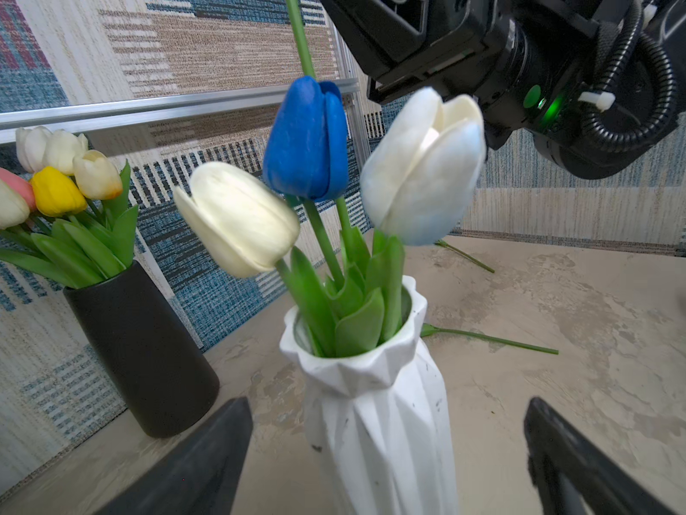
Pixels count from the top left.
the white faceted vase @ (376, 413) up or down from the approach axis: Down.
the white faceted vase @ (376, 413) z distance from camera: 12.5 cm.
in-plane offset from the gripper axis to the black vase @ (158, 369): Left 27.7 cm / down 19.8 cm.
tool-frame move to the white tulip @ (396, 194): Right 0.5 cm / up 6.3 cm / forward 2.3 cm.
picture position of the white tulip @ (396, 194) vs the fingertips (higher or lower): Higher.
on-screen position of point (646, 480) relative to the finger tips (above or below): Below.
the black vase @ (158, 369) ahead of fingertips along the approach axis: 20.0 cm.
